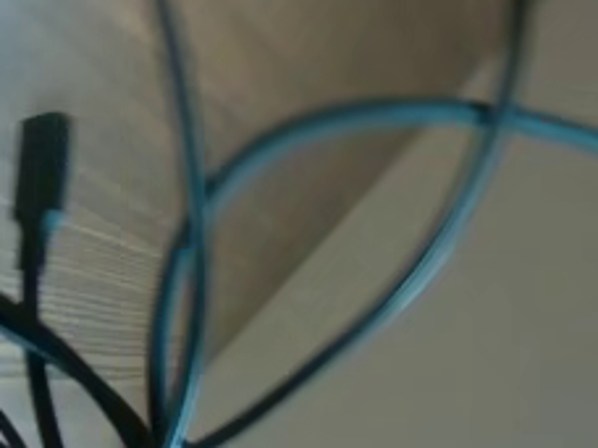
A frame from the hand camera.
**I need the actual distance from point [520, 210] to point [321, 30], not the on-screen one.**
12.5 inches.

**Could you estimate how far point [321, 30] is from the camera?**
23.8 inches.

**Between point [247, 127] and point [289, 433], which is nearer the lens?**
Point [247, 127].

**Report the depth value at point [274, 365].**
34.6 inches.

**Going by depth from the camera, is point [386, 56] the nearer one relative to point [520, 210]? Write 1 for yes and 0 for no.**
1

